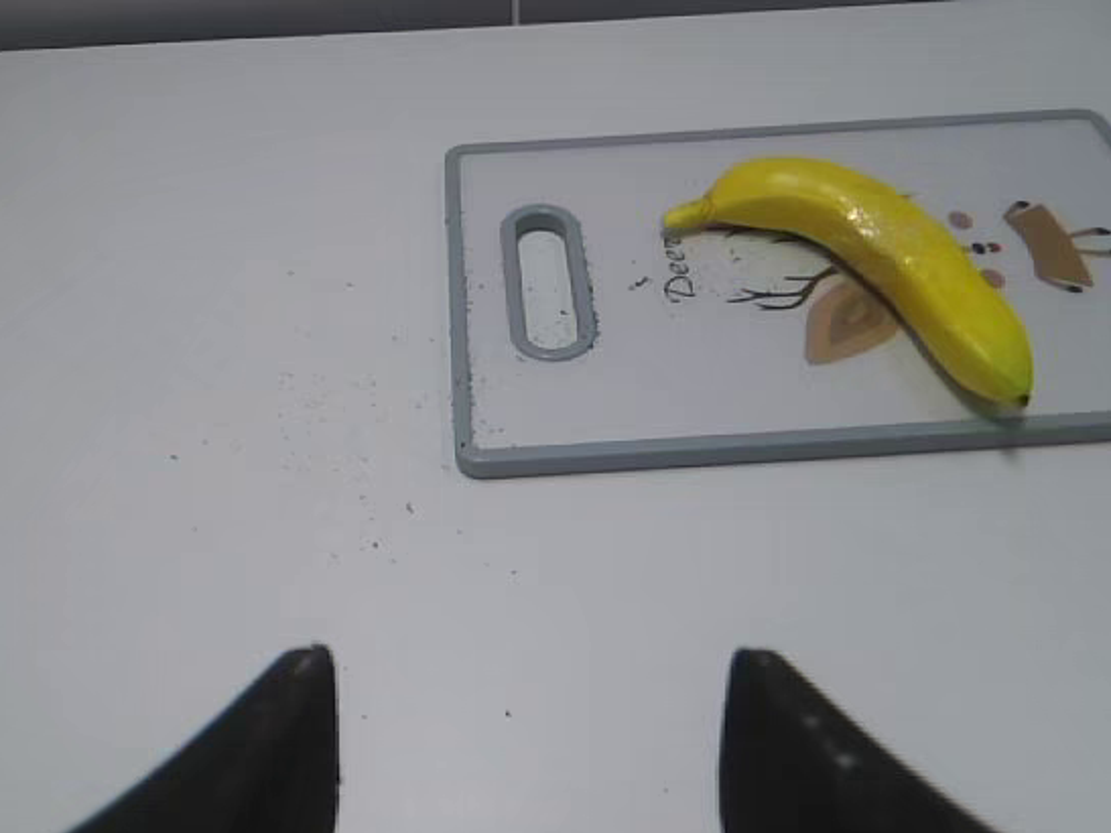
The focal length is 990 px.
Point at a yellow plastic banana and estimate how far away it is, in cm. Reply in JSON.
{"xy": [845, 212], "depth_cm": 46.8}
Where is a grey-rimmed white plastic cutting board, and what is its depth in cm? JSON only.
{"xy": [705, 366], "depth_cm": 45.5}
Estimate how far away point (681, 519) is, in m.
0.410
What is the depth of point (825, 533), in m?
0.399
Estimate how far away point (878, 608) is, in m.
0.377
